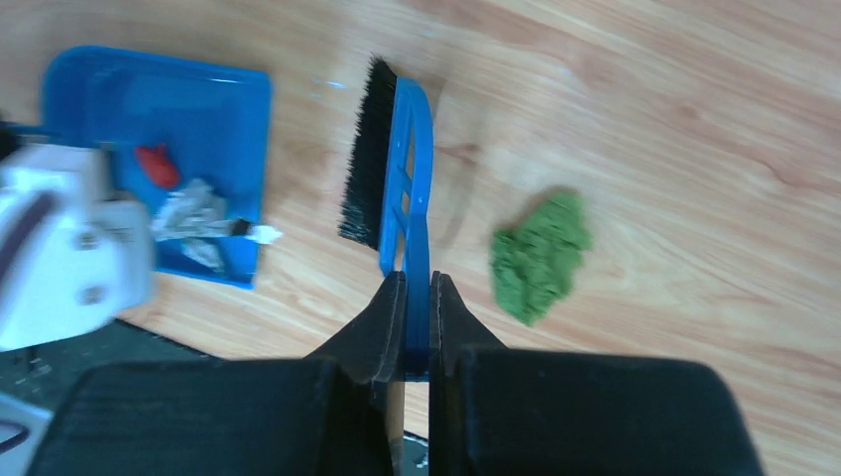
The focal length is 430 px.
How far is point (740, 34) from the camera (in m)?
0.190
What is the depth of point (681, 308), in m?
0.242
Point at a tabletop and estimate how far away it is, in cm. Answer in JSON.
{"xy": [674, 129], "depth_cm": 20.8}
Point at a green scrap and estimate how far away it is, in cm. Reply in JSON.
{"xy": [540, 257], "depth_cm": 22.8}
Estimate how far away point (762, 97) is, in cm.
19.7
